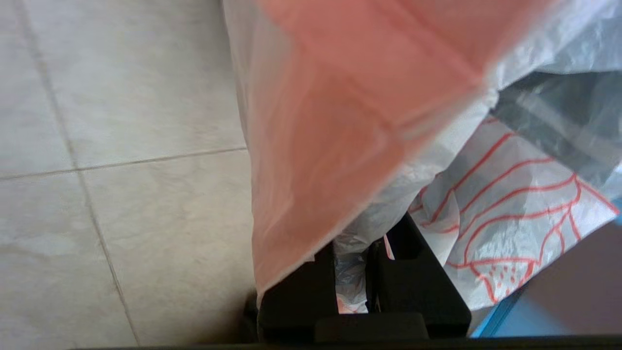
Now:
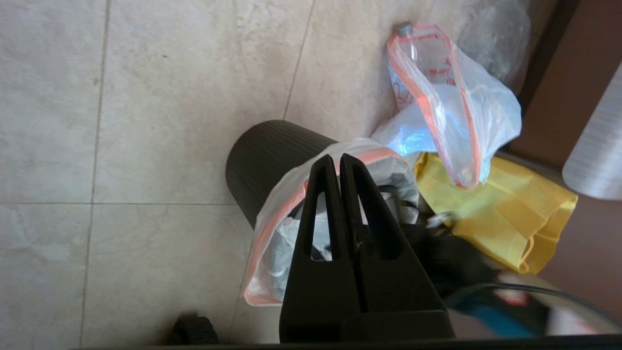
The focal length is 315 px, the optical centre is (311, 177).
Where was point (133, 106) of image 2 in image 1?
out of view
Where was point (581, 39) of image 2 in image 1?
out of view
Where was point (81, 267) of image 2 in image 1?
[100, 258]
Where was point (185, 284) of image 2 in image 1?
[247, 257]
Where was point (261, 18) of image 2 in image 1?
out of view
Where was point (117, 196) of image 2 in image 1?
[113, 152]
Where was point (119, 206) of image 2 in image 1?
[122, 167]
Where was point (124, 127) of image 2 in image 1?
[80, 27]
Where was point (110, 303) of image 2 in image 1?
[155, 293]
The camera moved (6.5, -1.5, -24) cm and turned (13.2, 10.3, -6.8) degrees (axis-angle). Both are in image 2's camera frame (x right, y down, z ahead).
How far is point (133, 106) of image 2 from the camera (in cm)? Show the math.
Match in image 1: out of view, so can't triangulate
Depth by eye ≈ 48.8 cm
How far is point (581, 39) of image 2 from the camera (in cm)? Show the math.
Match in image 1: out of view, so can't triangulate
Depth by eye ≈ 79.2 cm
